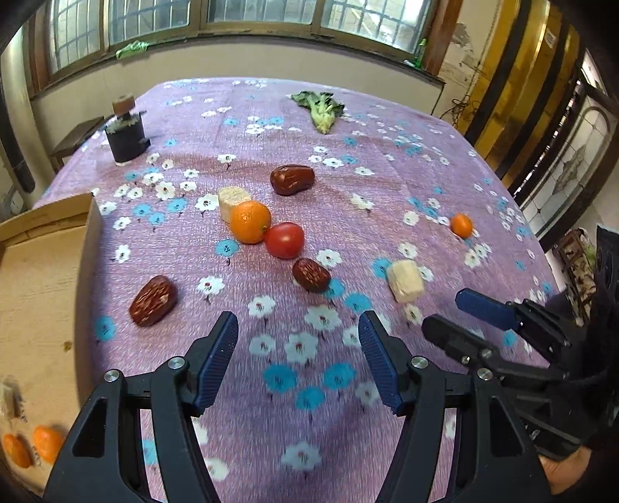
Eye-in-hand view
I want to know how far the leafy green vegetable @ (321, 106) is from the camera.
That's 36.9 cm.
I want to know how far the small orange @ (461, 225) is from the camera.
That's 24.8 cm.
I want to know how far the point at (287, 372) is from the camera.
That's 15.0 cm.
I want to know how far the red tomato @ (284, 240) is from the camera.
That's 18.9 cm.
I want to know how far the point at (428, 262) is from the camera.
That's 22.4 cm.
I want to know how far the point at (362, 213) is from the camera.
That's 24.4 cm.
